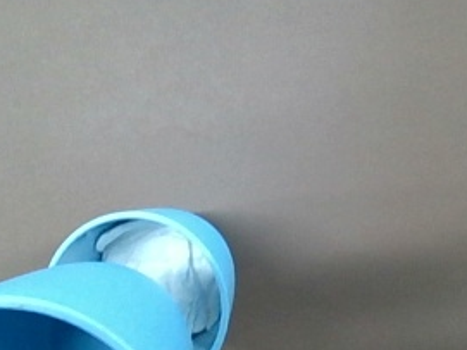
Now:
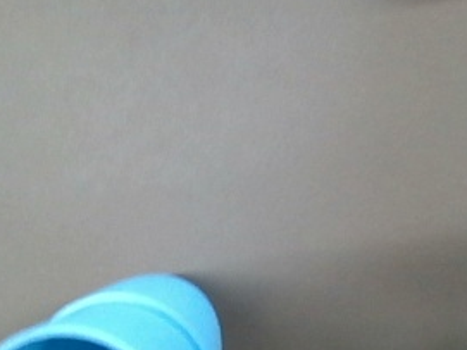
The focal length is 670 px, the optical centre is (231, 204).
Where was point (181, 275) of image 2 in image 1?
[198, 213]
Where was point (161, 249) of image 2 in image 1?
[178, 189]
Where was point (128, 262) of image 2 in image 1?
[145, 201]
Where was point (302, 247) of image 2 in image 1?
[317, 192]
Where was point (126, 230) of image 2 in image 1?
[144, 169]
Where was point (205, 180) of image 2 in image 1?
[225, 122]
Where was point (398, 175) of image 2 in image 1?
[416, 124]
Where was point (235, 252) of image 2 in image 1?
[251, 195]
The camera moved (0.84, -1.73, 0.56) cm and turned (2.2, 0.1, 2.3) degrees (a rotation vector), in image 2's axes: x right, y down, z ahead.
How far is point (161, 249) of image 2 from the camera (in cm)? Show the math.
In image 1: (178, 189)
Lens distortion: small
Corrected for the turn = (178, 189) rotated by (-2.2, -0.1, -2.3) degrees = (177, 217)
Disparity in y = 217 - 249 = -32 px
Pixels from centre = 217 - 204 = 13 px
Depth = (focal length * move down - pixels from centre * move ahead) / disparity = (670 * (-1.73) - 13 * 0.56) / (-32) = (-1159.1 - 7.28) / (-32) = -1166.38 / (-32) = 36.4 cm
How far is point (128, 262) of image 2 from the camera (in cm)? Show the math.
In image 1: (145, 201)
Lens distortion: small
Corrected for the turn = (145, 201) rotated by (-2.2, -0.1, -2.3) degrees = (144, 230)
Disparity in y = 230 - 262 = -32 px
Pixels from centre = 230 - 204 = 26 px
Depth = (focal length * move down - pixels from centre * move ahead) / disparity = (670 * (-1.73) - 26 * 0.56) / (-32) = (-1159.1 - 14.56) / (-32) = -1173.66 / (-32) = 36.7 cm
